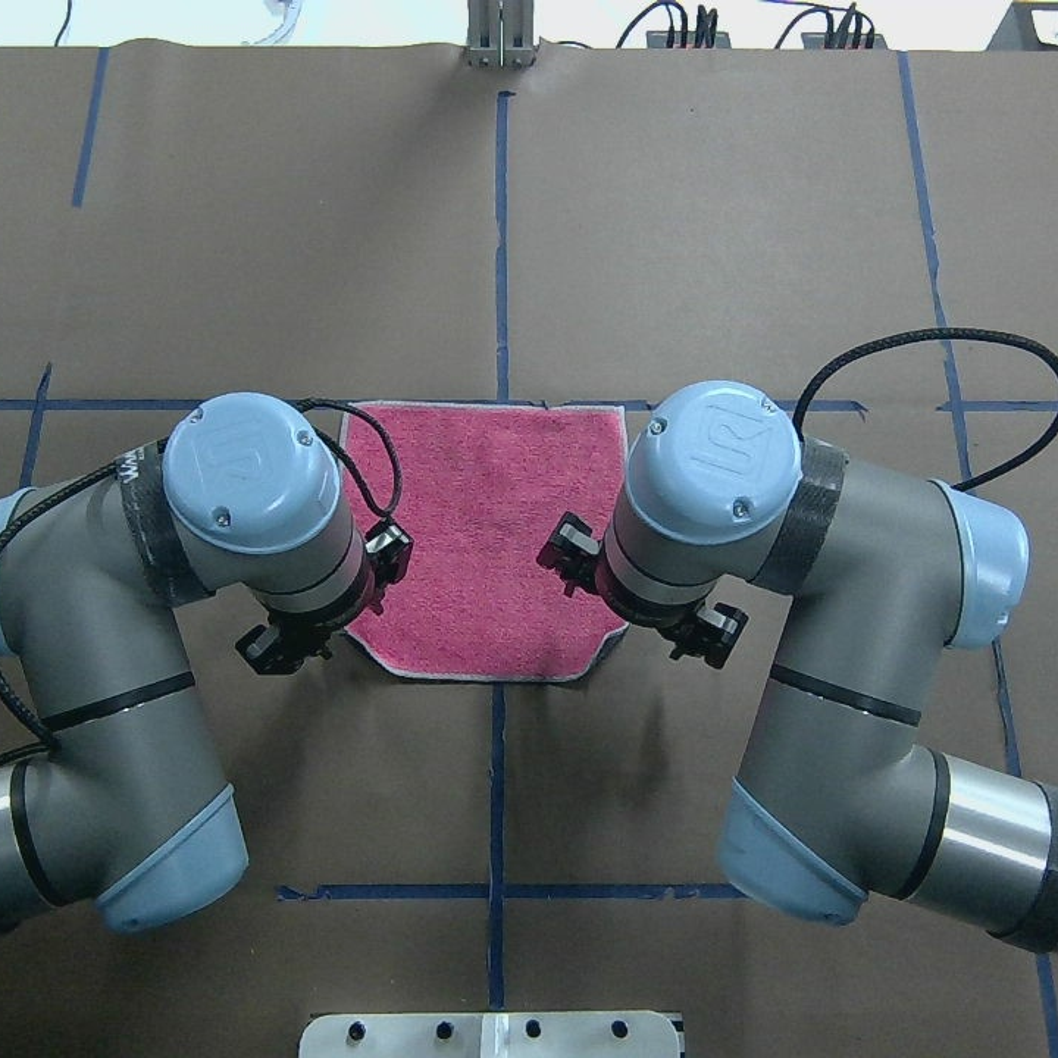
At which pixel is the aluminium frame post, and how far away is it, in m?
(500, 33), 0.991 m
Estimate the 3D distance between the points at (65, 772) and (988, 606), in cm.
44.5
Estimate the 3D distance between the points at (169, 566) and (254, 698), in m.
0.329
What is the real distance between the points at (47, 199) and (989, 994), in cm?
104.2
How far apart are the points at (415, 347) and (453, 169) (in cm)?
19.6
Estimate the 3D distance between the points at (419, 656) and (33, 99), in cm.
69.3
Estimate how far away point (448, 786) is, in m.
0.785
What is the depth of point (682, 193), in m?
0.981
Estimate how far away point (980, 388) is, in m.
0.901
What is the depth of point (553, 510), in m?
0.858
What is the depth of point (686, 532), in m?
0.490
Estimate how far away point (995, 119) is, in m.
1.015
